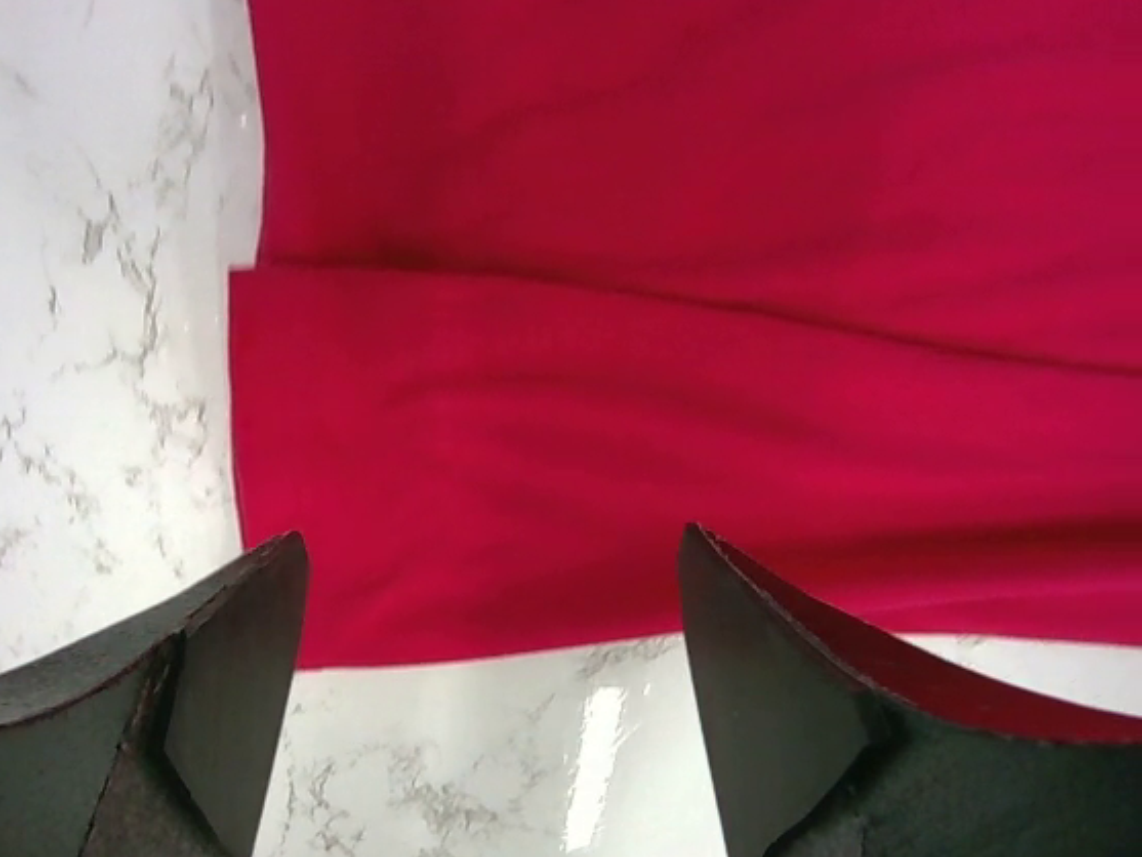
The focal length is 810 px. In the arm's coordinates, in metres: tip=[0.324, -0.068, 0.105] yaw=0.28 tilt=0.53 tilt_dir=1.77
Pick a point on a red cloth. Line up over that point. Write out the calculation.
Red cloth: at (753, 249)
Spot straight below the gripper: (476, 409)
Gap right in the image: about 0.078 m
Gap up in the image: about 0.045 m
Image right, in the arm's axes = (cos(yaw), sin(yaw)) = (cos(0.28), sin(0.28)) = (0.961, 0.276)
Image up, in the arm's axes = (-sin(yaw), cos(yaw)) = (-0.276, 0.961)
Move = gap right * image right + gap up * image up = 0.078 * (0.961, 0.276) + 0.045 * (-0.276, 0.961) = (0.063, 0.065) m
Goal = tip + move = (0.324, -0.068) + (0.063, 0.065) = (0.387, -0.003) m
Distance to move = sqrt(0.063^2 + 0.065^2) = 0.091 m
Lined up before moving (within 0.02 m)? 0.091 >= 0.02, so no
